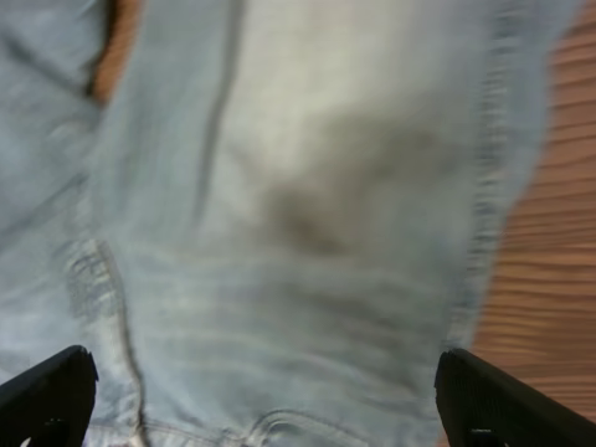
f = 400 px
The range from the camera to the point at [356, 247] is 0.257 metres.
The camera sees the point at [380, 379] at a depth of 0.273 metres.
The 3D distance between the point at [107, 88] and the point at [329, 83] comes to 0.146 metres.
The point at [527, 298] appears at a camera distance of 0.249 metres.
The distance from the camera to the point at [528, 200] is 0.238 metres.
